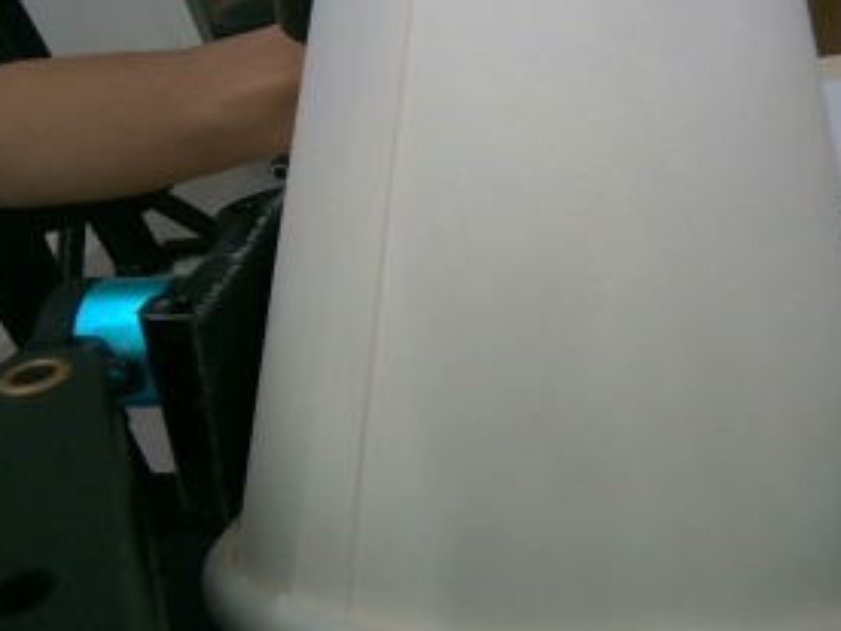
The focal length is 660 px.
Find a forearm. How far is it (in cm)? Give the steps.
Pixel: (62, 114)
Edges: (67, 59), (71, 202)
Apparent span = √((71 − 67)² + (202 − 59)²) = 143 px
True span ≈ 7.8 cm
Depth = focal length × true span / apparent span = 660 × 7.8 / 143 = 36.0 cm
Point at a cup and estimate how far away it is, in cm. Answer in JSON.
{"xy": [580, 278], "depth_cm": 6.4}
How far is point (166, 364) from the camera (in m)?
0.073
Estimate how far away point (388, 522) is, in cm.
6.1
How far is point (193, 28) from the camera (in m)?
2.635
